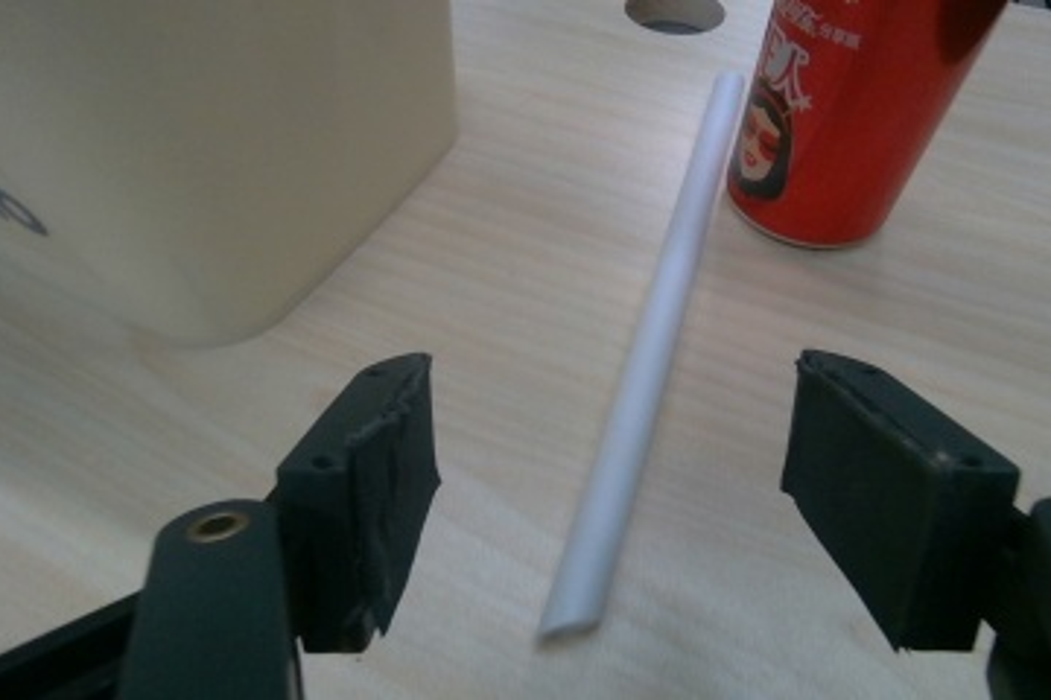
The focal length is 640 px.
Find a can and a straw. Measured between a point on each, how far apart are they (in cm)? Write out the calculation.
Can: at (851, 112), depth ≈ 17.2 cm
Straw: at (652, 363), depth ≈ 18.4 cm
Offset in the image plane ≈ 8.7 cm
Depth offset = 18.4 − 17.2 = 1.2 cm
Distance = √(offset in the image plane² + depth offset²) = √(8.7² + 1.2²) = 8.8 cm
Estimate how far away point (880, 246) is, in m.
0.217
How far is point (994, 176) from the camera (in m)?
0.241
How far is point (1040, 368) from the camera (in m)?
0.188
